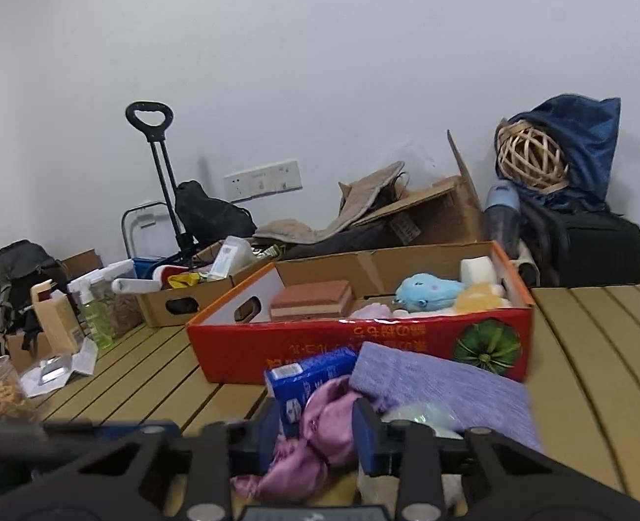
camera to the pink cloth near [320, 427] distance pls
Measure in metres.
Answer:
Depth: 0.207 m.
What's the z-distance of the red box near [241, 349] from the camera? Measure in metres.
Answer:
Looks like 0.338 m.
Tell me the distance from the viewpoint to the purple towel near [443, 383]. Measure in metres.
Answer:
Roughly 0.210 m from the viewpoint.
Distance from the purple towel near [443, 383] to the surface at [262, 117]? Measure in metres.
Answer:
~1.049 m
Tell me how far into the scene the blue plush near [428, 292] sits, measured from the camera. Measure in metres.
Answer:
0.414 m.
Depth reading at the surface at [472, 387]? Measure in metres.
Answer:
0.210 m, roughly.
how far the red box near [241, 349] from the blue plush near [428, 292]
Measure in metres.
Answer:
Just about 0.221 m.
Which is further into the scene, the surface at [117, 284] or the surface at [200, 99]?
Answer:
The surface at [200, 99], I'd say.
